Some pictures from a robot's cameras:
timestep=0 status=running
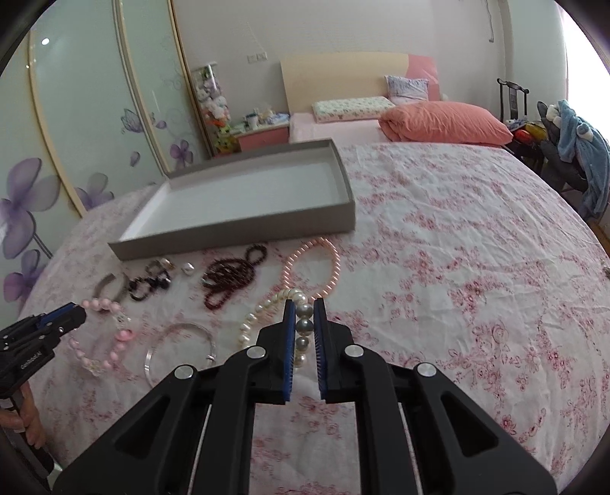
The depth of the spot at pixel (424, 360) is 13 centimetres.
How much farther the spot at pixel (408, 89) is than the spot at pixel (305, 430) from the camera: 148 centimetres.
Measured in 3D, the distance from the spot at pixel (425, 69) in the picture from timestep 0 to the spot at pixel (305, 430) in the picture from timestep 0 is 256 centimetres.
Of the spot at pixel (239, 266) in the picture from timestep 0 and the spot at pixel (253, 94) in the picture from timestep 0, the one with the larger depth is the spot at pixel (253, 94) in the picture from timestep 0.
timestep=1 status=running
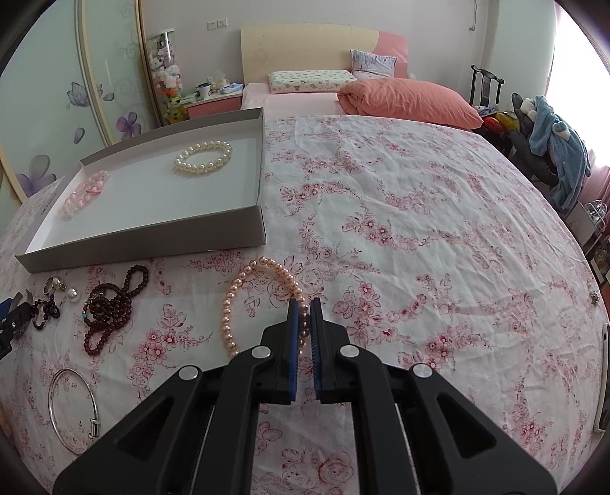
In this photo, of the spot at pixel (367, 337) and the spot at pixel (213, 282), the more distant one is the spot at pixel (213, 282).
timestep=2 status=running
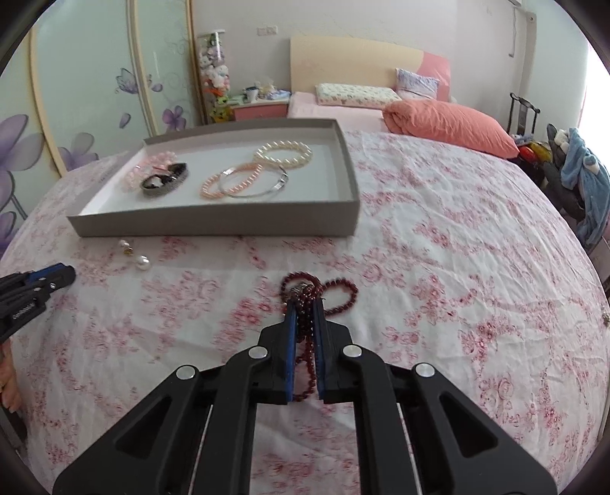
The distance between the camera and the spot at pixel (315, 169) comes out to 26 centimetres.
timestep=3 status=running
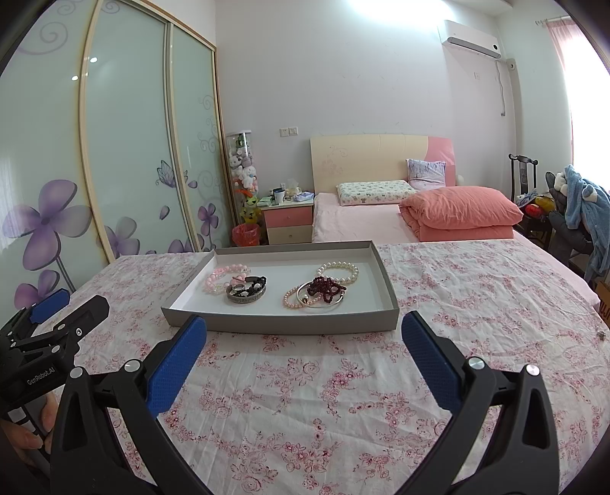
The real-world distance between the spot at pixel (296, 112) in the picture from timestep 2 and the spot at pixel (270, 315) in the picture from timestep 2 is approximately 153 centimetres.
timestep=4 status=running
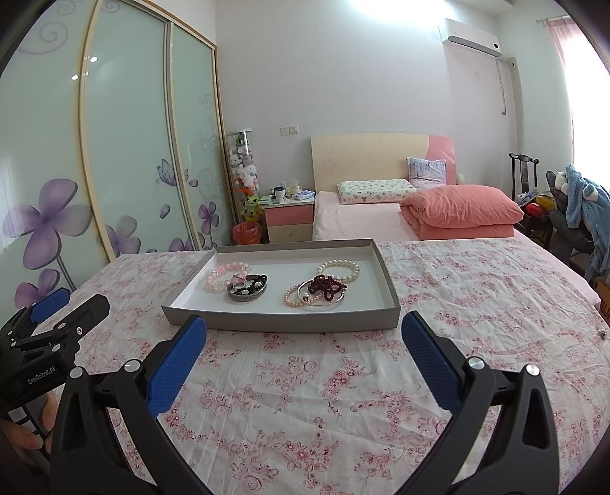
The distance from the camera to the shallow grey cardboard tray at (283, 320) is 27 centimetres.
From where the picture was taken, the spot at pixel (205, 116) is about 177 centimetres away.
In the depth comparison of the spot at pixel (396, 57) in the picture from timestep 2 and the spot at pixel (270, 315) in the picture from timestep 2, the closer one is the spot at pixel (270, 315) in the picture from timestep 2.
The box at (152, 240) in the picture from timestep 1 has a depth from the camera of 13 centimetres.
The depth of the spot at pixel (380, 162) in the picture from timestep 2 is 27 centimetres.
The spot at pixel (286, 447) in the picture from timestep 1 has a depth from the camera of 8 centimetres.
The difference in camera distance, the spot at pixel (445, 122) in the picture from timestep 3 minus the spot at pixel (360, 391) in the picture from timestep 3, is 169 centimetres.
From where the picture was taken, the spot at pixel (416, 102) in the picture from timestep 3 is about 184 centimetres away.
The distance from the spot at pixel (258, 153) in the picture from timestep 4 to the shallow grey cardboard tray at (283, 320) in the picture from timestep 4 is 224 centimetres.
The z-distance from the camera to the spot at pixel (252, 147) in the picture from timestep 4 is 218 centimetres.
